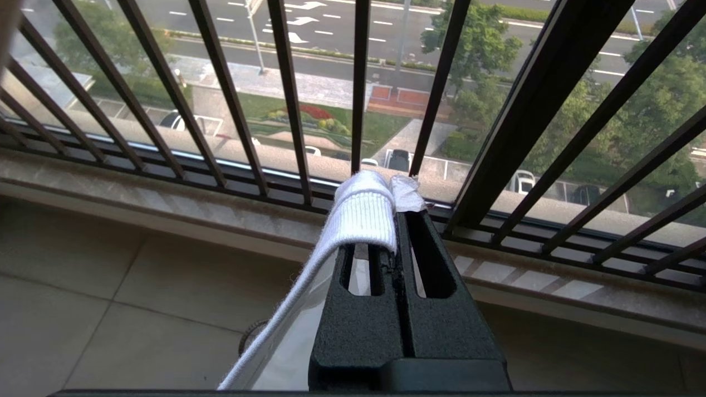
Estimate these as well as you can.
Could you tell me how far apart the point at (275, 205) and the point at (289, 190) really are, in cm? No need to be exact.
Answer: 6
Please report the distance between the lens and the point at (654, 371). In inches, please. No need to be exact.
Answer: 46
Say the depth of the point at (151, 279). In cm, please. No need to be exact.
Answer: 126
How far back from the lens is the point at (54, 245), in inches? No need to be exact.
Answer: 50
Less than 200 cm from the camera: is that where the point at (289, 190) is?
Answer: Yes.
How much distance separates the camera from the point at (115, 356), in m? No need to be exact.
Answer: 1.15
